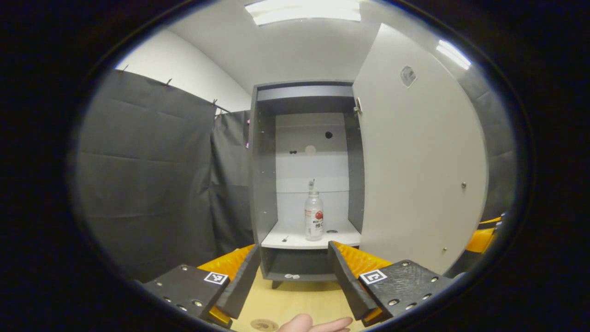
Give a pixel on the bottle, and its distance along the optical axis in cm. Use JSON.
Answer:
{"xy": [314, 221], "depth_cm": 25.4}

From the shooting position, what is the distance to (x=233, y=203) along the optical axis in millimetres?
726

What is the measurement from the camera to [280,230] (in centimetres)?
31.9

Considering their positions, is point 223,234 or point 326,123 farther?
point 223,234

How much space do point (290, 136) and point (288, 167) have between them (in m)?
0.093

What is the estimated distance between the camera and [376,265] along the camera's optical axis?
7.2 cm

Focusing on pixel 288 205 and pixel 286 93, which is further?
pixel 288 205

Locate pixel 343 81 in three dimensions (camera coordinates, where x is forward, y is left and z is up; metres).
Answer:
(0.235, -0.098, 0.198)

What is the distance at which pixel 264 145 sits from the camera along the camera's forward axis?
11.77 inches

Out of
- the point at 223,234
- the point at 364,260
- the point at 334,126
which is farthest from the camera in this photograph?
the point at 223,234

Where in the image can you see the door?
(419,175)

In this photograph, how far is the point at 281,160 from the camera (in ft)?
1.260

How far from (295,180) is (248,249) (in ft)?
0.895

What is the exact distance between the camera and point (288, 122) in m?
0.382

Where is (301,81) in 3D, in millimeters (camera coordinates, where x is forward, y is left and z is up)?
(238, -14, 190)

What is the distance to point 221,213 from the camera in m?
0.728

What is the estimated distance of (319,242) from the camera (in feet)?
0.844

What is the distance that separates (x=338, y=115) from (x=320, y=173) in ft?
0.626

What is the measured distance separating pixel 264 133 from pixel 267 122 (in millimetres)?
39
